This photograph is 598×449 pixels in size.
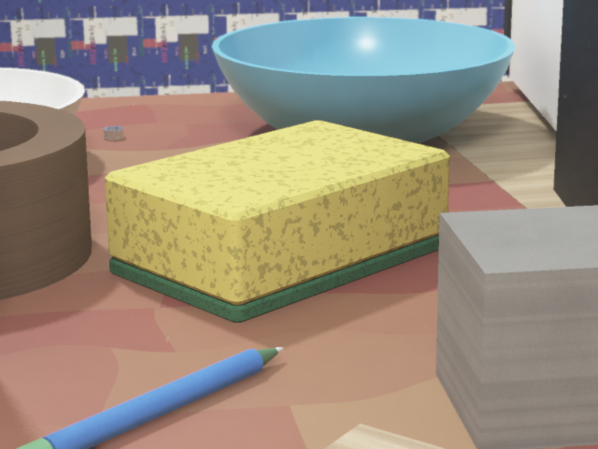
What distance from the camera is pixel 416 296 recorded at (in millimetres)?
494

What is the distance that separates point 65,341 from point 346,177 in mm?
115

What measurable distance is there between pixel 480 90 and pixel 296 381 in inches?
10.45

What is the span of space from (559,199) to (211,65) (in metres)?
3.087

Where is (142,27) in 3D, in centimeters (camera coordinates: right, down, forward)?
(-39.9, -50.1, 359.0)

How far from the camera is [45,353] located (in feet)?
1.472

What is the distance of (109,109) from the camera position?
75.8cm

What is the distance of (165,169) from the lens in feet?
1.670

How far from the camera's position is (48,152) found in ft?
1.629

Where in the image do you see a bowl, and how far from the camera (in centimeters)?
[364,51], 75.6 centimeters

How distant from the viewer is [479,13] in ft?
12.062

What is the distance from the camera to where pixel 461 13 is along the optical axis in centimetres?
367.1

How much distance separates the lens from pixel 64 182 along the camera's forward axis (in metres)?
0.505

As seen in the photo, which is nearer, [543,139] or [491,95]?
[543,139]

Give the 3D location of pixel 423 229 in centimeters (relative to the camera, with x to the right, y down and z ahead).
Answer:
(4.7, 0.2, 52.8)

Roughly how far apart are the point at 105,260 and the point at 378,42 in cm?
27.6

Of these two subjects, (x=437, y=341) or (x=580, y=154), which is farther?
(x=580, y=154)

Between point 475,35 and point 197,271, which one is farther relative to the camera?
point 475,35
